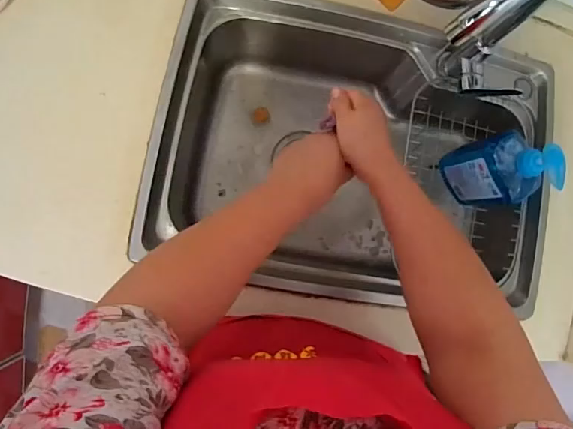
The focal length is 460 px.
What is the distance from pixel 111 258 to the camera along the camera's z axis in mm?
622

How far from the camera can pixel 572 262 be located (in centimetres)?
68.0

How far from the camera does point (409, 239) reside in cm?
41.9

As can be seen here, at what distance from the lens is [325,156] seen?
481 millimetres

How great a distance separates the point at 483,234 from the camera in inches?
29.85

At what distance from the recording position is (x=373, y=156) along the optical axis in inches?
18.50

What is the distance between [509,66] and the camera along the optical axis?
67.9 cm

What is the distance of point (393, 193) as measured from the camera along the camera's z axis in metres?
0.444

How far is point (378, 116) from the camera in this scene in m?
0.484

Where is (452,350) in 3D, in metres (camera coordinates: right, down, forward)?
(0.137, 0.116, 0.360)
